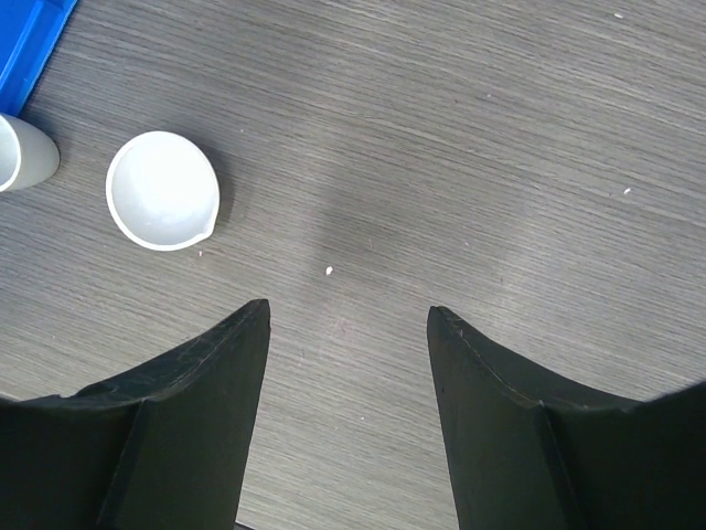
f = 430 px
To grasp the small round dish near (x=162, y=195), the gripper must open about 0.06 m.
